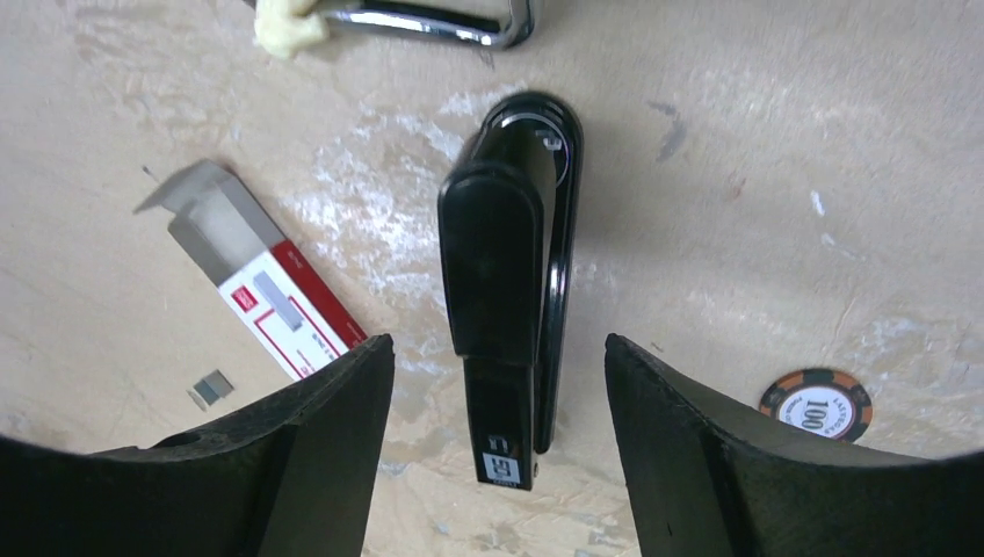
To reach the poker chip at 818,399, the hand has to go right.
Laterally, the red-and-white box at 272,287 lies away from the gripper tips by 0.094 m to the left.
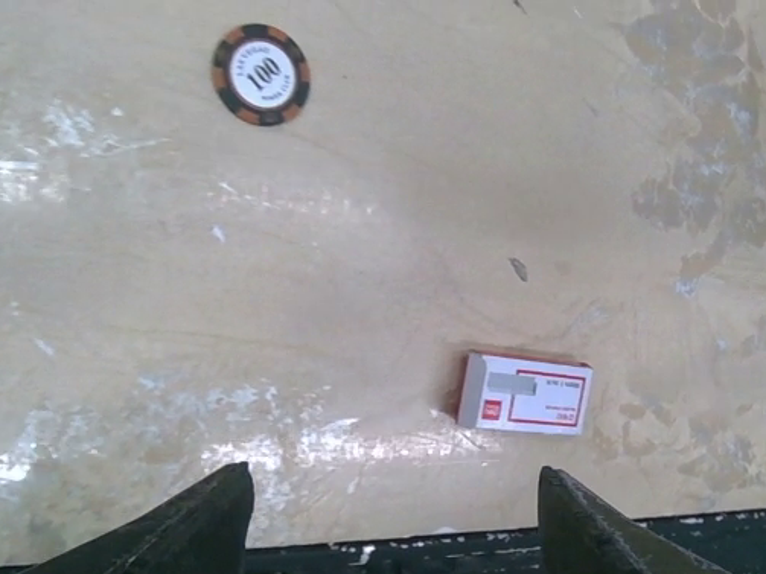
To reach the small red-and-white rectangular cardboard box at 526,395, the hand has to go right.
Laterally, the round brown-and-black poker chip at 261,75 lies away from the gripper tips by 0.062 m to the left.
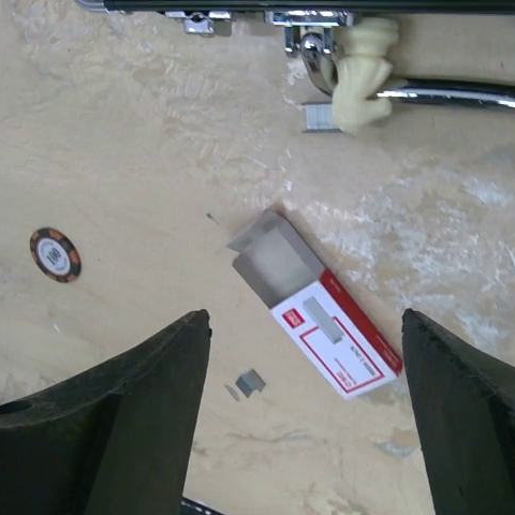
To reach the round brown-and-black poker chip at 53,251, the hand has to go left.
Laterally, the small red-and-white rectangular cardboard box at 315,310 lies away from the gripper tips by 0.007 m to the right.
